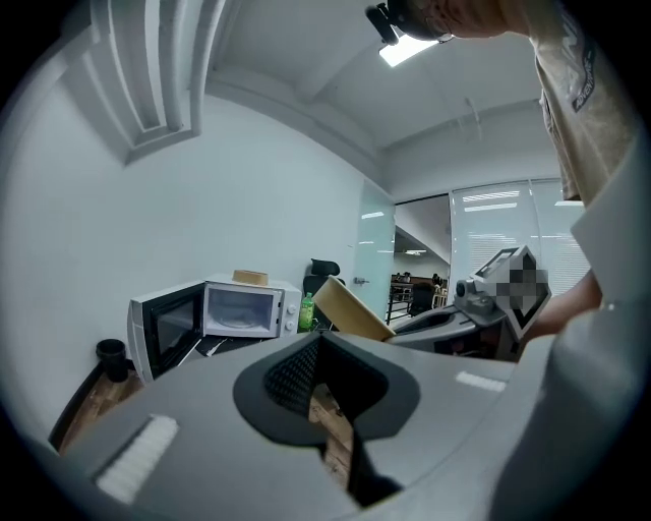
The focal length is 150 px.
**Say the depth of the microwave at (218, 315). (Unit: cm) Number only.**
65

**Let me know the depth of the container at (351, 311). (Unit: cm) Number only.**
19

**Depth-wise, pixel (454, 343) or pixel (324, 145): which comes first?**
pixel (454, 343)

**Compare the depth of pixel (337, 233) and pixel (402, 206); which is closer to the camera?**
pixel (337, 233)

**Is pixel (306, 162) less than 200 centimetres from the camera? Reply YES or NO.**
YES

